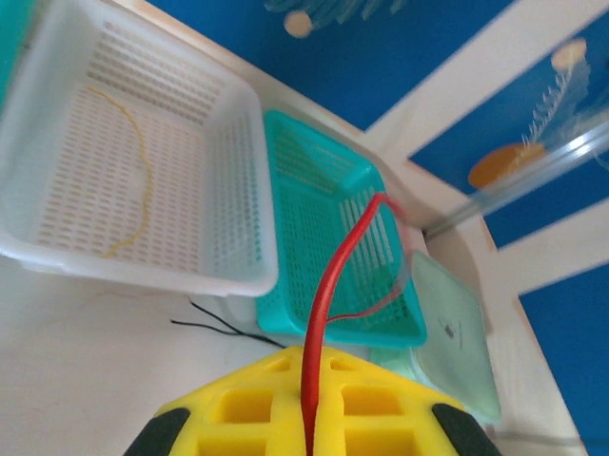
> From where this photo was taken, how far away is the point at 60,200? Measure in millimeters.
397 mm
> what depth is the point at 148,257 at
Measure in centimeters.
43.0 cm
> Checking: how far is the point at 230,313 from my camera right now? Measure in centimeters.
47.2 cm
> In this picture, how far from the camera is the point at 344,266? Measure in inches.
26.0 in
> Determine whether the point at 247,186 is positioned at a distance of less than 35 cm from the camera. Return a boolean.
false
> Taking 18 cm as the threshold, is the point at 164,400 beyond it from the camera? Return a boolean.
true
